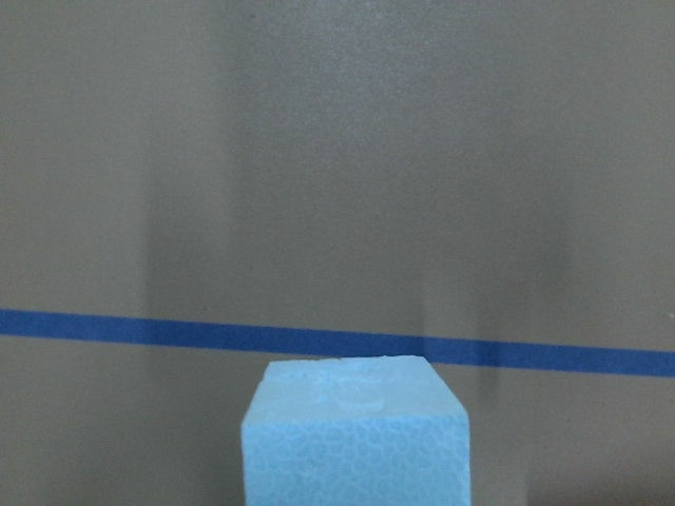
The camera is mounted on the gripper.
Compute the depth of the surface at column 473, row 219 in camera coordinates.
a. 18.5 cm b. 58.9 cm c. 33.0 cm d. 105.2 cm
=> a
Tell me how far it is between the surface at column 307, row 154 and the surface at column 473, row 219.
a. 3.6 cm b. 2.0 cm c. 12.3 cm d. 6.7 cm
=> d
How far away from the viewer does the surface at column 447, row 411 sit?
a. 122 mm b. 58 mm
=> a
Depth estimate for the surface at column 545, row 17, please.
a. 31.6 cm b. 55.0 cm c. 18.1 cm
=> c
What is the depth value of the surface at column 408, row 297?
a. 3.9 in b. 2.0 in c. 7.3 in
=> c
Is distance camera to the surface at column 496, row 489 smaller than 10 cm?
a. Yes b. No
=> b
